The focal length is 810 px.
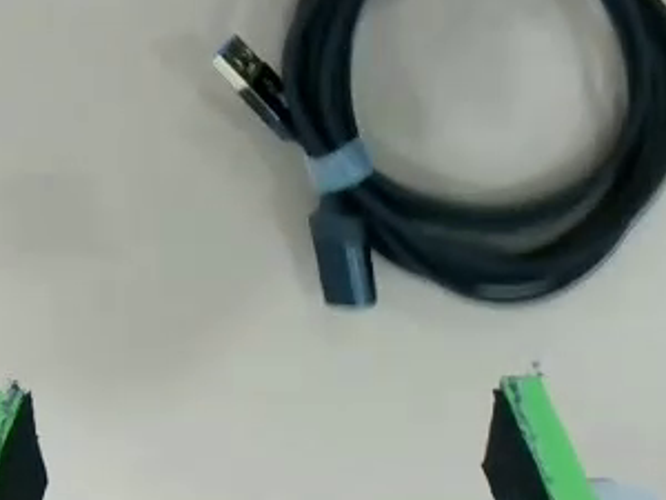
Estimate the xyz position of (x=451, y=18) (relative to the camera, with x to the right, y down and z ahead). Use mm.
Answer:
(39, -73, 248)

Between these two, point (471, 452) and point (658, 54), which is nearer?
point (658, 54)

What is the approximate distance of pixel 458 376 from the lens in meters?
0.268

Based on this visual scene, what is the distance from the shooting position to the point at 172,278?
9.87 inches

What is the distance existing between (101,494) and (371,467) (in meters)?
0.094

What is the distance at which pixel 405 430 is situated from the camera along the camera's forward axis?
26.9cm

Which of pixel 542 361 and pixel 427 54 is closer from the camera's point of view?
pixel 427 54

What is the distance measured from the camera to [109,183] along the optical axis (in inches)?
9.58

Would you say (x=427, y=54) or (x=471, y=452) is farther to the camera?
(x=471, y=452)

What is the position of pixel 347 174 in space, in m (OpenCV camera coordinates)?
(0.004, -0.022, 0.229)

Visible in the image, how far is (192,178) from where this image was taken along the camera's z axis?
24.6 centimetres

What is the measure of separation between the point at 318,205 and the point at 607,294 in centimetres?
10.8

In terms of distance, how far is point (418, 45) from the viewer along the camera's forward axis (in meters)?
0.248

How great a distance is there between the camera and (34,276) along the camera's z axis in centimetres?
24.5

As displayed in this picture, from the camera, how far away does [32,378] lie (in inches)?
9.85

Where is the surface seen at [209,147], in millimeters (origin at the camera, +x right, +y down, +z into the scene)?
(-38, -32, 245)

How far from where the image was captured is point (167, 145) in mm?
244

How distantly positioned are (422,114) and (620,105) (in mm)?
70

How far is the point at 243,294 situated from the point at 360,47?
86mm

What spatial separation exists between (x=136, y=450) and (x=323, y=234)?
0.318 feet

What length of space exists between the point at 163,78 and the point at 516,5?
0.380 ft
